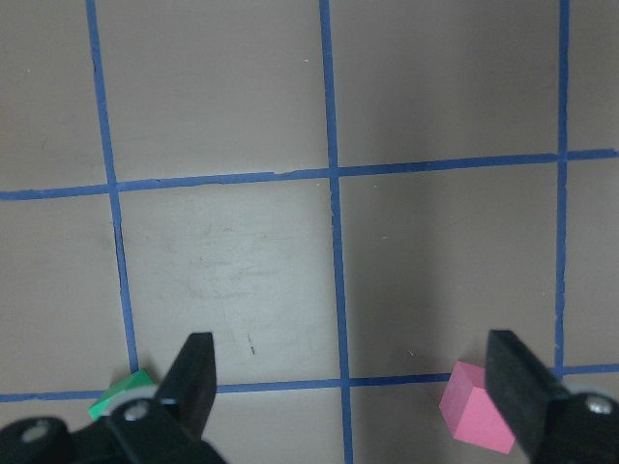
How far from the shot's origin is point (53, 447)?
90 mm

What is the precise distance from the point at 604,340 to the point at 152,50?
577 mm

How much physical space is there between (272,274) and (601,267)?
1.167 feet

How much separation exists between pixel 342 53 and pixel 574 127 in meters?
0.251

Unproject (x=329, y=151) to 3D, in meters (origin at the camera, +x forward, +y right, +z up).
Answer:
(0.475, 0.013, 0.083)

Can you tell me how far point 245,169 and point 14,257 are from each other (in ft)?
0.907

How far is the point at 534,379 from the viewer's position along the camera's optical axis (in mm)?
112

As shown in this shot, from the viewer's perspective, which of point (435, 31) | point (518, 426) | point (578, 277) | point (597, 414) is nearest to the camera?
point (597, 414)

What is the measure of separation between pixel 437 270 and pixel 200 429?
0.401m

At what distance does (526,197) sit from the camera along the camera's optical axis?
47.8 centimetres

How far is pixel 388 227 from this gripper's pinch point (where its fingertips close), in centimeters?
33.5

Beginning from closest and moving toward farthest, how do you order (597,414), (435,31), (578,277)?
(597,414) → (435,31) → (578,277)

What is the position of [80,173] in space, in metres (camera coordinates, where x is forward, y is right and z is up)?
(0.484, -0.253, 0.061)

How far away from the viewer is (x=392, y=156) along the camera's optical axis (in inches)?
18.68

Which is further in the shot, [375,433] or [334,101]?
[375,433]

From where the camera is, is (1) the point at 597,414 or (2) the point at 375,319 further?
(2) the point at 375,319

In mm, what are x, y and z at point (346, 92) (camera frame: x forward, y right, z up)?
(466, 30, 142)

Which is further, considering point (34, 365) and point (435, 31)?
point (34, 365)

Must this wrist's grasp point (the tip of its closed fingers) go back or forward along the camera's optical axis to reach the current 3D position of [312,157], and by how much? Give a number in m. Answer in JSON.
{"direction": "forward", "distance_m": 0.317}

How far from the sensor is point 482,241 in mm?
485

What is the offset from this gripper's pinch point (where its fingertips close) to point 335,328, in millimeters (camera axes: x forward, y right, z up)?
(344, 8, -70)

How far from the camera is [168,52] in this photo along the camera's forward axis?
18.27 inches

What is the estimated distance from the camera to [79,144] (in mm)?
479

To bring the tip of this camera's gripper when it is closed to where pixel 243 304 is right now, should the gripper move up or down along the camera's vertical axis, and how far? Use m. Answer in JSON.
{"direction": "down", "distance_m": 0.043}

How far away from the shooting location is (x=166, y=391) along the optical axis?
11.0cm

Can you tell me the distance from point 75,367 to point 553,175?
0.568 meters

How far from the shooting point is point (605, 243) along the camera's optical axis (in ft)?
1.584
